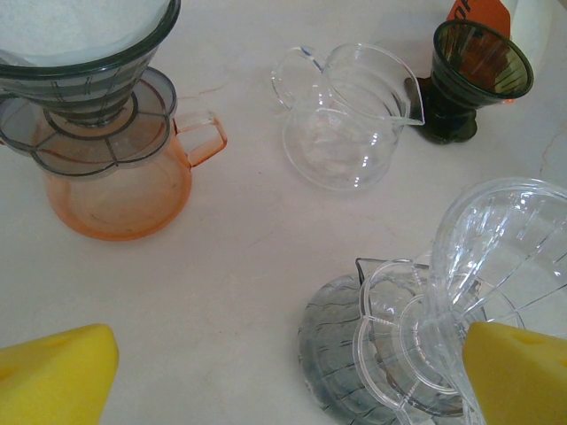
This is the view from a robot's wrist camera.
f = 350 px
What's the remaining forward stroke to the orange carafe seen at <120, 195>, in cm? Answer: Around 18.4 centimeters to go.
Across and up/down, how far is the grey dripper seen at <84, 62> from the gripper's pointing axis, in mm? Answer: It's 76 millimeters left and 67 millimeters up.
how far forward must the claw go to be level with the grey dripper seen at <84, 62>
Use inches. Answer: 2.8 inches in the pointing direction.
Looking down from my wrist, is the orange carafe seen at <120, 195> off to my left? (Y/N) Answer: Y.
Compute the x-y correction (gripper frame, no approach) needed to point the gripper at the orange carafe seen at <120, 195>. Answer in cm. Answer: It's 13.3 centimeters left and 3.5 centimeters down.
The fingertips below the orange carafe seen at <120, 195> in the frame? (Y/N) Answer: Y.
